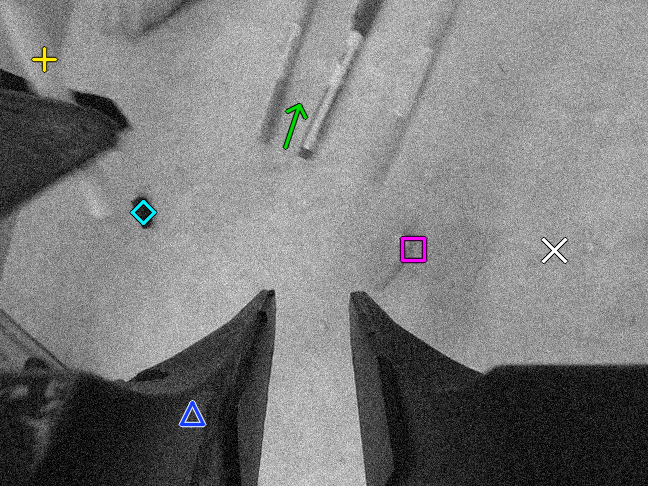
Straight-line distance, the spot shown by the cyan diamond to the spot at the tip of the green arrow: 0.191 m.
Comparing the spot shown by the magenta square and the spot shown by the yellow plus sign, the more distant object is the spot shown by the magenta square.
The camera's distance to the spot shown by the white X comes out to 0.218 m.
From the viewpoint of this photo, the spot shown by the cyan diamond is 0.391 m away.
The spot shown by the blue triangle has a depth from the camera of 0.052 m.
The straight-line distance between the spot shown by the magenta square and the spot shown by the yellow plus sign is 0.209 m.
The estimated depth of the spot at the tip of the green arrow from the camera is 0.320 m.
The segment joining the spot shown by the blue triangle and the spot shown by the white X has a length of 0.222 m.
